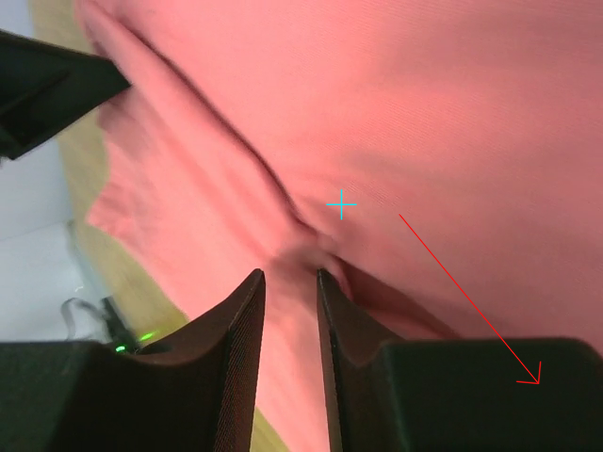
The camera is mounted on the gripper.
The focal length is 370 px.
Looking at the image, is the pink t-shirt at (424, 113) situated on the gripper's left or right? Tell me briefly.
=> Going by the photo, right.
